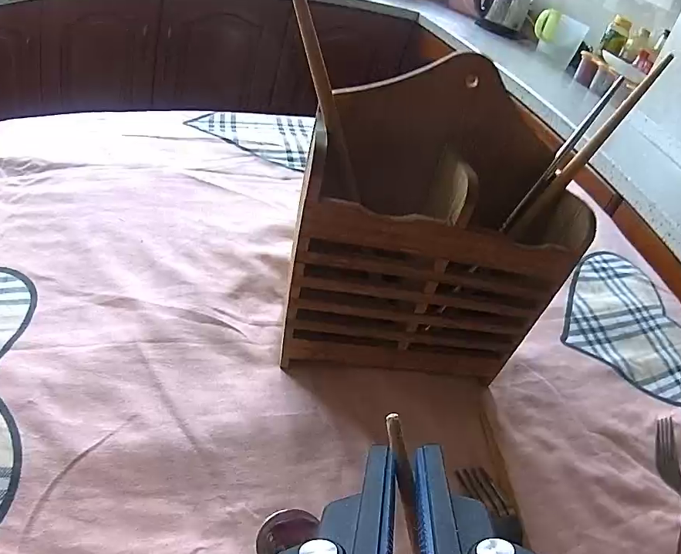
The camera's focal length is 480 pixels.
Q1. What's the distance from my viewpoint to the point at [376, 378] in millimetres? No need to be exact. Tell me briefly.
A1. About 284 millimeters.

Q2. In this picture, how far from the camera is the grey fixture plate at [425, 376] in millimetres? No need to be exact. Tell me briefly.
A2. I don't see a grey fixture plate.

